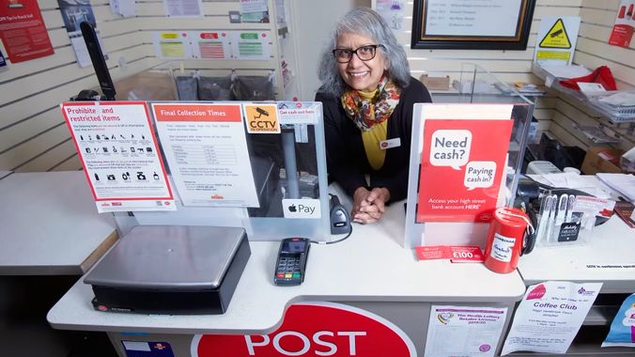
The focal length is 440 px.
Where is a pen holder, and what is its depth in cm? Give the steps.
Location: (563, 221)
Edge pixels: (539, 209), (590, 234)
Span in pixels = √((590 - 539)² + (234 - 209)²) = 57 px
True span ≈ 14.4 cm
Depth = focal length × true span / span in pixels = 440 × 14.4 / 57 = 111.2 cm
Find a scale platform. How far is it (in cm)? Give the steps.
Location: (170, 271)
Edge pixels: (85, 282), (249, 256)
Span in pixels = √((249 - 85)² + (282 - 256)²) = 166 px
True span ≈ 35.7 cm
Depth = focal length × true span / span in pixels = 440 × 35.7 / 166 = 94.6 cm
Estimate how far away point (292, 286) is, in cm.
101.9
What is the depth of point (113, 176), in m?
1.06
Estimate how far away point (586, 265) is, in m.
1.09
